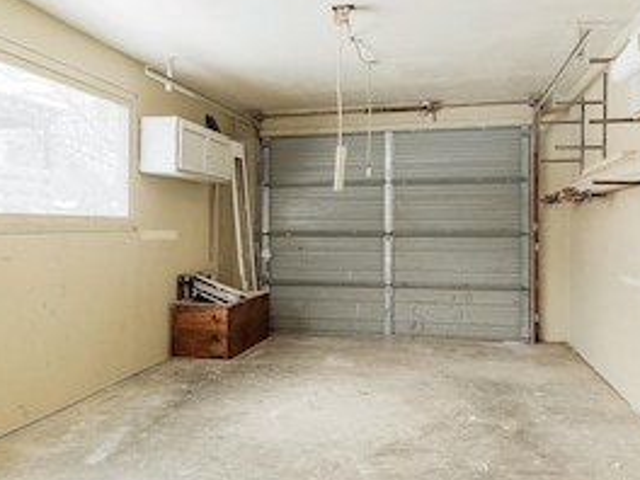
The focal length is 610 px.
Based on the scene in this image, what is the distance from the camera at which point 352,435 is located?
3716mm

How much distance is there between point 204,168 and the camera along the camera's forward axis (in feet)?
18.6

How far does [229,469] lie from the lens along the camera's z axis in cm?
313

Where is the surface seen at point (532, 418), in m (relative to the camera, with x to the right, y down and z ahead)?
(1.36, 1.15, 4.14)

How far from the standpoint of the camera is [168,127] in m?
5.08

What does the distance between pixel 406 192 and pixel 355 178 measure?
2.01 ft

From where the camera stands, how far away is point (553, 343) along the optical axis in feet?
22.6

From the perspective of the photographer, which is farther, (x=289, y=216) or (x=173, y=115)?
(x=289, y=216)

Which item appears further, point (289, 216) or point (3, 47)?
point (289, 216)

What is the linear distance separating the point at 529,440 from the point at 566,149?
3510 millimetres

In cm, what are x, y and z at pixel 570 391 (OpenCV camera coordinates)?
(188, 114, 485)

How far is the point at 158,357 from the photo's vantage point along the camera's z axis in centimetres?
551

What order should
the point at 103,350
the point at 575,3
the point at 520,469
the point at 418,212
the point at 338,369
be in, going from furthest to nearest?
the point at 418,212 > the point at 338,369 > the point at 103,350 > the point at 575,3 > the point at 520,469

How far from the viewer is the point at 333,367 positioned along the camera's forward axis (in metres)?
5.57

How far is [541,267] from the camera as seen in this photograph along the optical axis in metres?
6.98

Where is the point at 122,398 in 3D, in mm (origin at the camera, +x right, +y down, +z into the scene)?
(-1439, 1136, 4357)

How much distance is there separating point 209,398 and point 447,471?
1900mm

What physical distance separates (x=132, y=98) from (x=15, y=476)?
3.08 metres

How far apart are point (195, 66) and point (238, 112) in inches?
78.0

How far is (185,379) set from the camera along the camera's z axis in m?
4.98

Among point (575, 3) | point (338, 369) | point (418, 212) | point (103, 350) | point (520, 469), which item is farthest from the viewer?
point (418, 212)

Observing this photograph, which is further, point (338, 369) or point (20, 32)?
point (338, 369)

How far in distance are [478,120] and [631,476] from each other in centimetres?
464
